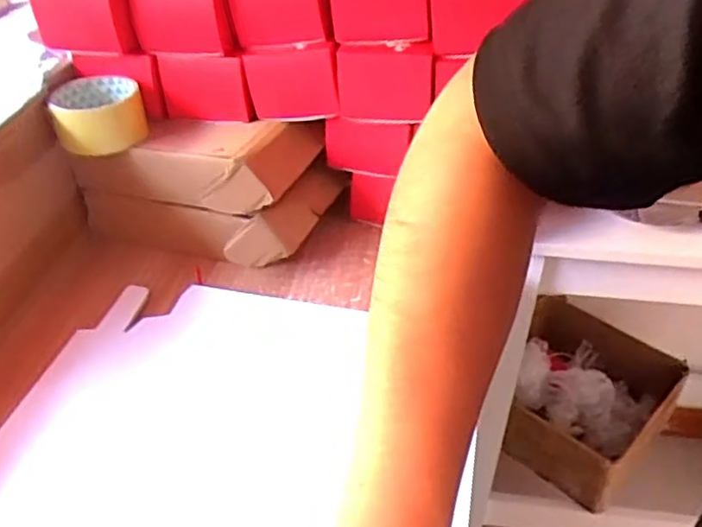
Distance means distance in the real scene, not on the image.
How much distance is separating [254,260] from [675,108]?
1.498 ft

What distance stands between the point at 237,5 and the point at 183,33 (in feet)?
0.19

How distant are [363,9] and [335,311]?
0.952 feet

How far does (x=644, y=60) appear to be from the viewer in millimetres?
230

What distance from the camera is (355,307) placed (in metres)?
0.62

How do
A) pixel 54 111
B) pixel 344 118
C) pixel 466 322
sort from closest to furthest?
pixel 466 322
pixel 54 111
pixel 344 118

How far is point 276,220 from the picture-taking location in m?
0.61

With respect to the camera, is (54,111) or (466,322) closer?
(466,322)

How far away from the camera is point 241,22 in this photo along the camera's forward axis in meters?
0.59

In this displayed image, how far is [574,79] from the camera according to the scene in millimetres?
246

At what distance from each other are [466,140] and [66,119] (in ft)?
1.36

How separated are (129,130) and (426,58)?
0.923 ft

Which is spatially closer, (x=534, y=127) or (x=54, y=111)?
(x=534, y=127)

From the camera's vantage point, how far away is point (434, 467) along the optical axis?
290 millimetres

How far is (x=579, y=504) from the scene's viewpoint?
110.1 cm

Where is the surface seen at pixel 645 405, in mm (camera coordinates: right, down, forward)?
(546, 263, 1177)

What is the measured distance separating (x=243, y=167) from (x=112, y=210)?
0.18m

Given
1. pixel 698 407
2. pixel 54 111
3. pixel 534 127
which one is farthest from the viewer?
pixel 698 407

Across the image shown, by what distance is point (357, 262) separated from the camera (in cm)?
67.0

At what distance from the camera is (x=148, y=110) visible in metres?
0.62

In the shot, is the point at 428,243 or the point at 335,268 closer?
the point at 428,243

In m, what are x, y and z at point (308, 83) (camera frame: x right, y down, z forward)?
(-0.041, -0.173, 0.610)

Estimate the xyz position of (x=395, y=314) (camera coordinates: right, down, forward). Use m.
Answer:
(0.021, 0.023, 0.295)
